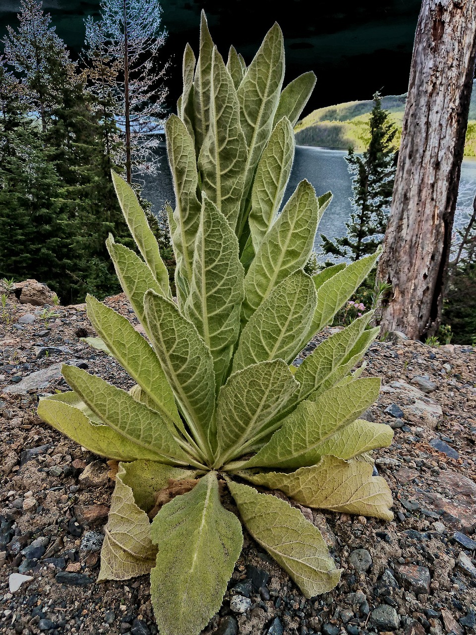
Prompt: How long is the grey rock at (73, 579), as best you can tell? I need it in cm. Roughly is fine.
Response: ~5 cm.

